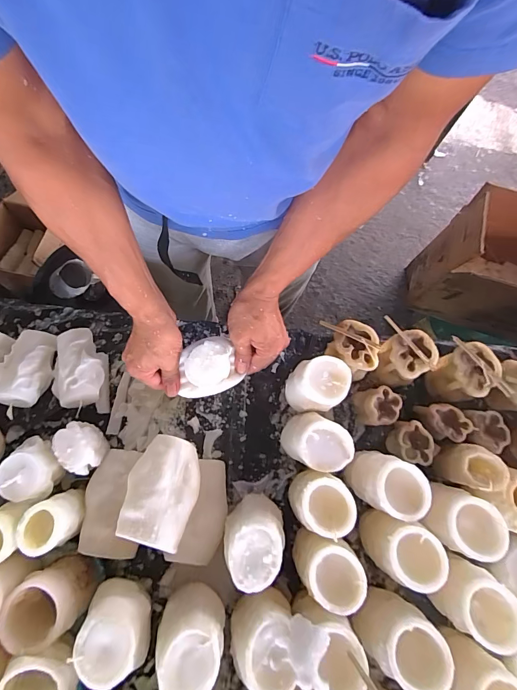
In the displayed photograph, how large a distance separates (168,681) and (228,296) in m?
1.042

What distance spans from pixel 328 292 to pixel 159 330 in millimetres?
984

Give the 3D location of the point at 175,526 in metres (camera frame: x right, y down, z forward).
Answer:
(-0.102, 0.202, 0.440)

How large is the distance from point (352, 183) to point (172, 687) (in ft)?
1.702

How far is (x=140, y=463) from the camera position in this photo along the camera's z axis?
1.522ft

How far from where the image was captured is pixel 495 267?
990mm

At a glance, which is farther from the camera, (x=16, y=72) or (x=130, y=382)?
(x=130, y=382)

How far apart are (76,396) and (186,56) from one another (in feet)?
1.461

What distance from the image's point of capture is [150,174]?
28.6 cm

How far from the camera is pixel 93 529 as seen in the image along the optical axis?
1.489 ft

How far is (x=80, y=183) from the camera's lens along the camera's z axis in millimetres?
323

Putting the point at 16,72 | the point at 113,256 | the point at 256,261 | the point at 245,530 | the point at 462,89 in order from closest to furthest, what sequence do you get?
the point at 16,72, the point at 462,89, the point at 113,256, the point at 245,530, the point at 256,261

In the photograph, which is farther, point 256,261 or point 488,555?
point 256,261

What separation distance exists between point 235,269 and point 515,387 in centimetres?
96.1

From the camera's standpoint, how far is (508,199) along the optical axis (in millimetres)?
823

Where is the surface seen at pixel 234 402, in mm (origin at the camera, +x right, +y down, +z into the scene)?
(-44, 80, 566)

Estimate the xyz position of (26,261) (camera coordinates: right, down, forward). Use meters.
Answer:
(-0.863, -0.310, 1.179)

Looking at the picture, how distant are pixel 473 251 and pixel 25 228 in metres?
1.413

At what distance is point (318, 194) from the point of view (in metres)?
0.373

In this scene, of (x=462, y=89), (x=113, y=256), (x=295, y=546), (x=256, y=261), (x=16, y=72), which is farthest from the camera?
(x=256, y=261)

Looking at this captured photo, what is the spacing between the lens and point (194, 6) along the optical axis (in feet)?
0.503

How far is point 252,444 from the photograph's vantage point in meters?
0.560

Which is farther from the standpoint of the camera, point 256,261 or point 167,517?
point 256,261
